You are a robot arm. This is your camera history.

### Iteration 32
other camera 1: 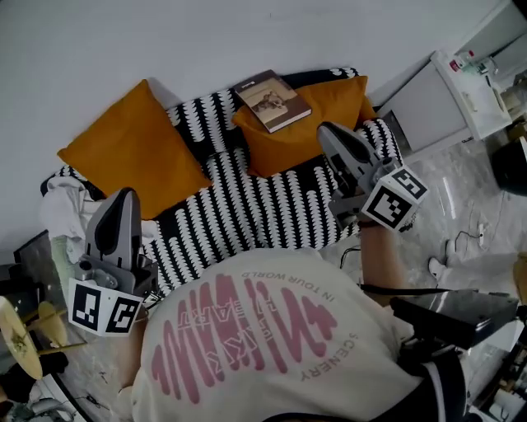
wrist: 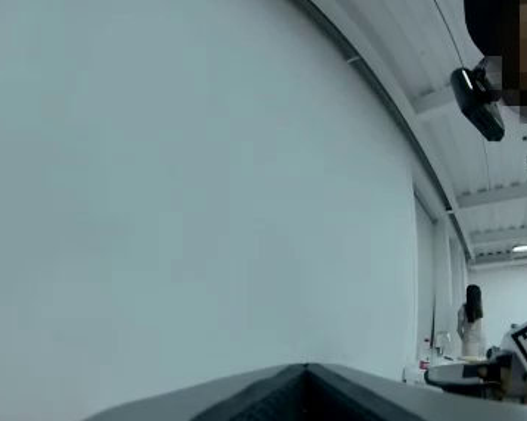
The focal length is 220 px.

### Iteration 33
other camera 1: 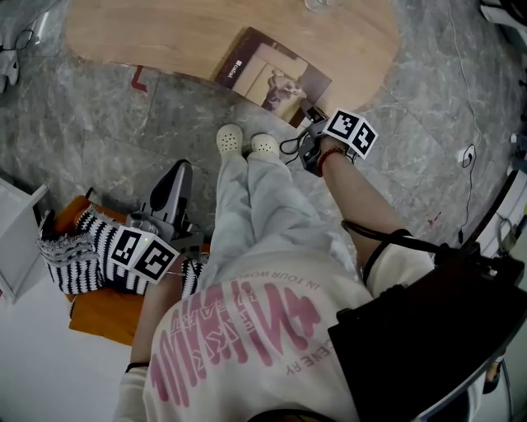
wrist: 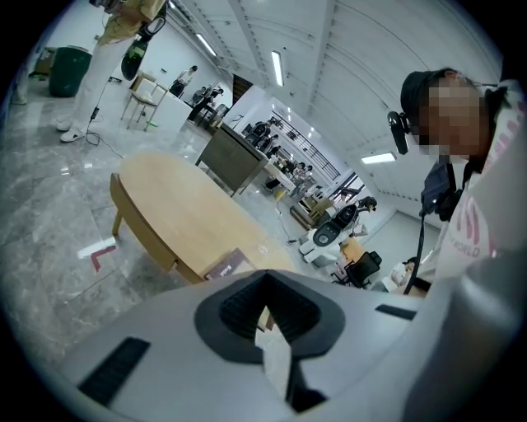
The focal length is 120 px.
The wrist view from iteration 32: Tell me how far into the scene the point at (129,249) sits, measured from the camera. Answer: 389 millimeters
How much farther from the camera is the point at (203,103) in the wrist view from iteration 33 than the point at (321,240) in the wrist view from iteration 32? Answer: 2320 millimeters
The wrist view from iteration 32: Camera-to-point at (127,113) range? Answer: 453 millimeters
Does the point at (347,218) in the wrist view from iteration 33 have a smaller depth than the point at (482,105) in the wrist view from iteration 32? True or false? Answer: false
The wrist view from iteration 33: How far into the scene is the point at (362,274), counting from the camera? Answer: 2036 millimeters
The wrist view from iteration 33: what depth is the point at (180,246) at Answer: 315 millimeters
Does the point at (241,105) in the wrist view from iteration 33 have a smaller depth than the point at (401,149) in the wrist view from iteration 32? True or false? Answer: false
